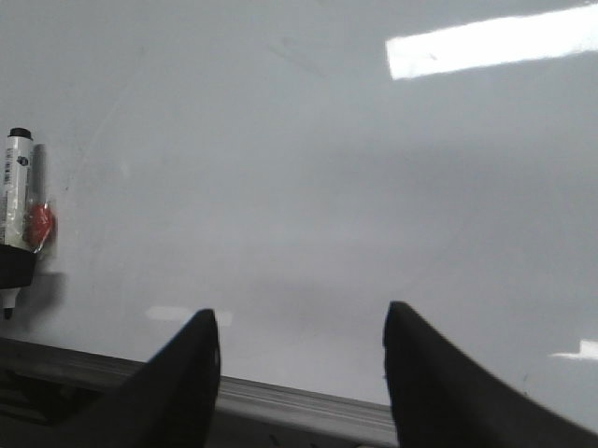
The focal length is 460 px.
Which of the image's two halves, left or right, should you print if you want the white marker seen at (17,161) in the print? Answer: Left
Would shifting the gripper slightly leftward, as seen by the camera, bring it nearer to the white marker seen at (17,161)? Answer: Yes
